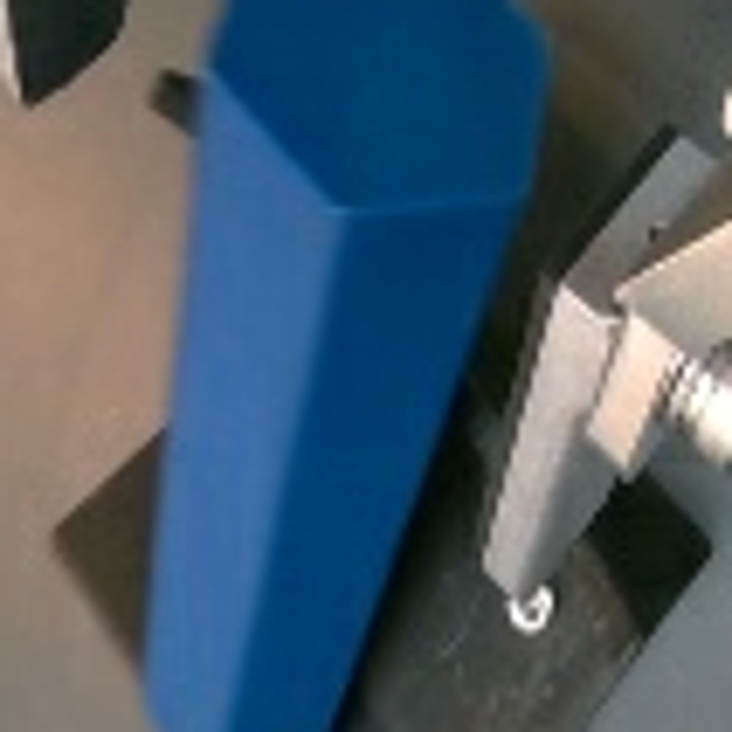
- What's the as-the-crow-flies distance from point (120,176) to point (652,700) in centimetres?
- ~17.6cm
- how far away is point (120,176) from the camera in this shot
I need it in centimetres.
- ~30.8cm
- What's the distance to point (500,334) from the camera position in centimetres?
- ~25.9cm
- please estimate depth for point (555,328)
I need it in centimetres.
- ~11.8cm
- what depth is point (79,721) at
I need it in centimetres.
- ~32.0cm
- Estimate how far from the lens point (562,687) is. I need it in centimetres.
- ~25.1cm
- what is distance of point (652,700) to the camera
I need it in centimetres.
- ~25.0cm
